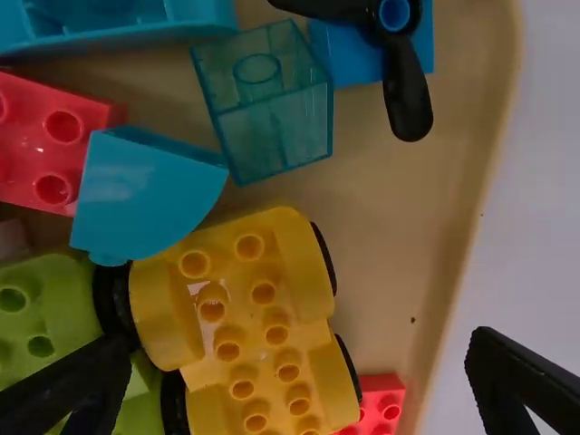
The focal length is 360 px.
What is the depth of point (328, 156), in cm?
11.3
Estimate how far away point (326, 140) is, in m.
0.109
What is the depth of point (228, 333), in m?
0.116
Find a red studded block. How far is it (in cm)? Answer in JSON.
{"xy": [59, 144], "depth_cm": 9.2}
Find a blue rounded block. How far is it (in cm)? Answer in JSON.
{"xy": [144, 195], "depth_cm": 9.1}
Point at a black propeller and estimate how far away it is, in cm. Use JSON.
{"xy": [407, 91], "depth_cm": 9.8}
